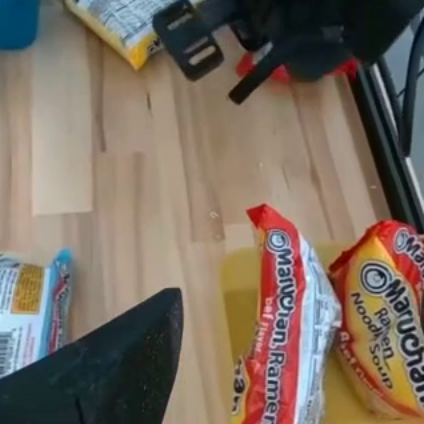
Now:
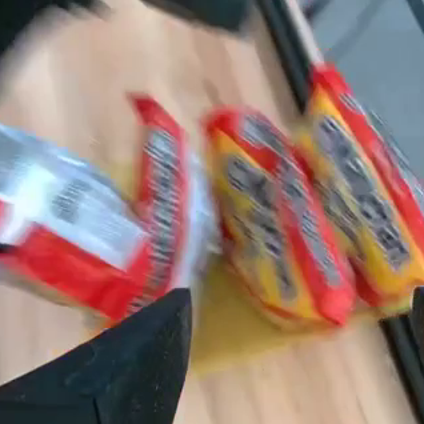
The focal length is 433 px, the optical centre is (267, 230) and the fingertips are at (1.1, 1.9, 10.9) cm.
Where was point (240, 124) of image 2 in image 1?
[395, 238]
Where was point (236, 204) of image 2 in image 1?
[365, 302]
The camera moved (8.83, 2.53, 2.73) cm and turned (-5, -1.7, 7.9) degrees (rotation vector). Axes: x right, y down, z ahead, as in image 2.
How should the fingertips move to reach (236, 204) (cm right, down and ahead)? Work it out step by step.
Same point in image 1: (365, 302)
Lens distortion: small
Without the rotation = (365, 302) rotated by (5, 1.7, -7.9) degrees = (384, 249)
Shift in x = 384 − 236 = 148 px
Pixels from centre = 384 − 267 = 117 px
Depth = (focal length × move right − pixels from centre × move ahead) / shift = (433 × 8.83 − 117 × 2.73) / 148 = (3823.39 − 319.41) / 148 = 3503.98 / 148 = 23.7 cm
Right of the camera = (x − centre x) × depth / focal length = (236 − 267) × 23.7 / 433 = -1.7 cm
Down from the camera = (y − centre y) × depth / focal length = (204 − 230) × 23.7 / 433 = -1.4 cm
Offset = (right, down, depth) − fingertips = (-1.7, -1.4, 23.7) − (1.1, 1.9, 10.9) = (-2.8, -3.3, 12.8) cm
Is that point where the fingertips would close? no
